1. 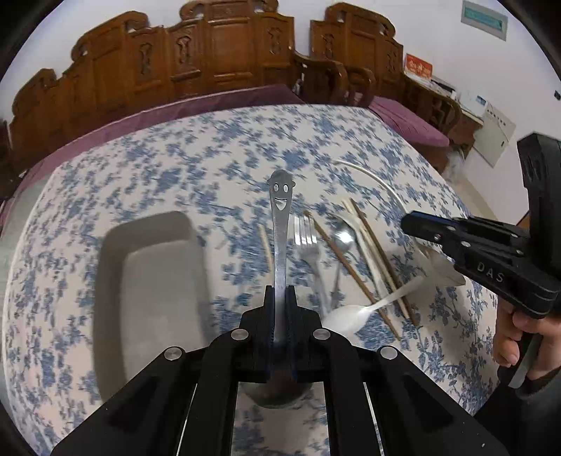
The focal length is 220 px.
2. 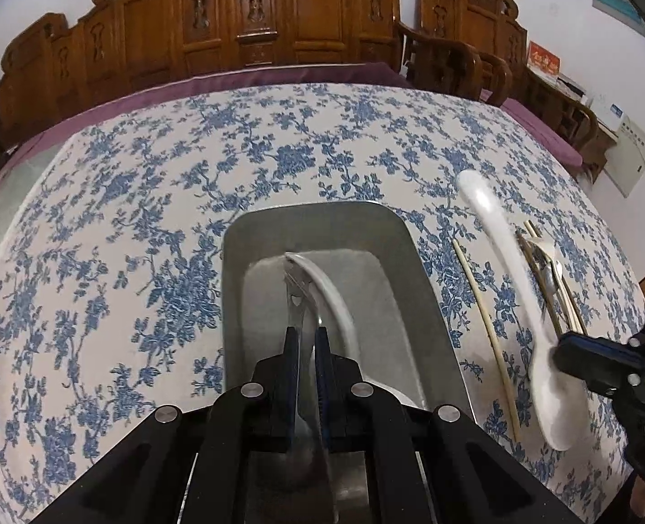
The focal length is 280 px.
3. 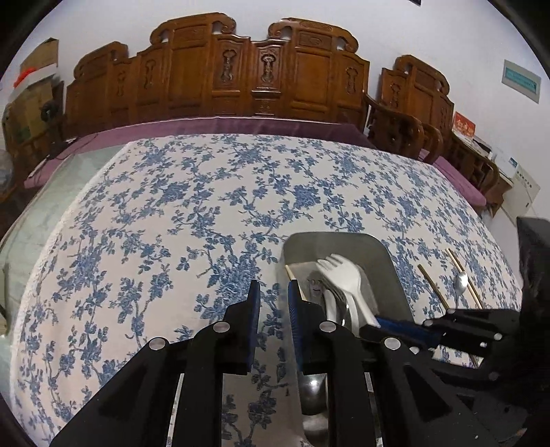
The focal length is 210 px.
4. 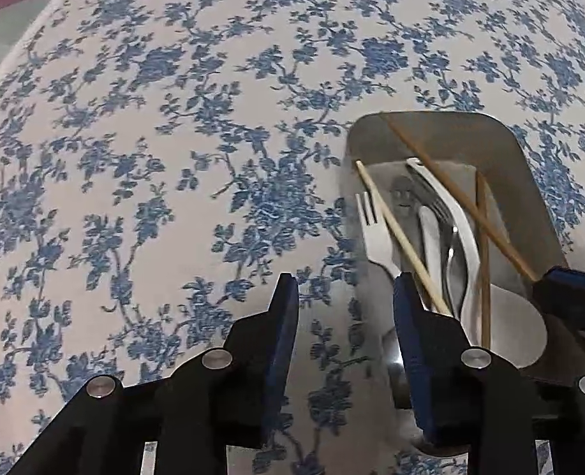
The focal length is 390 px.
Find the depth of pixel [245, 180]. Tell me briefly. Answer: Close to 28.5 centimetres.
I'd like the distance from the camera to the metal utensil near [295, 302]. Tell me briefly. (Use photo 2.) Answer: Maybe 20.2 centimetres.
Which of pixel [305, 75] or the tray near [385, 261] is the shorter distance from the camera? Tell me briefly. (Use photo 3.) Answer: The tray near [385, 261] is nearer.
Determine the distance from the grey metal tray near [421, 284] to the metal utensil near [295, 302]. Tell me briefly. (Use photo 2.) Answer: roughly 9.0 centimetres
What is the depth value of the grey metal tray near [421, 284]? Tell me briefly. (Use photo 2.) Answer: 17.2 centimetres.
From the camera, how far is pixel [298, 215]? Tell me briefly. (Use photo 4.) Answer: 27.3 centimetres, roughly.
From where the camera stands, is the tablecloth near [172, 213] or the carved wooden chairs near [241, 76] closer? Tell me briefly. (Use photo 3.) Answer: Pretty sure it's the tablecloth.
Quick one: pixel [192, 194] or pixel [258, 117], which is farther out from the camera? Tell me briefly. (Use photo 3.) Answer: Pixel [258, 117] sits farther back.
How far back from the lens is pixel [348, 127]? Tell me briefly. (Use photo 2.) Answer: The depth is 37.0 centimetres.
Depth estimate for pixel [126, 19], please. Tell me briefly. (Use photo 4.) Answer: 40.6 centimetres from the camera.
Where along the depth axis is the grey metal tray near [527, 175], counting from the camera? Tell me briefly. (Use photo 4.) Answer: 22.8 centimetres, roughly.
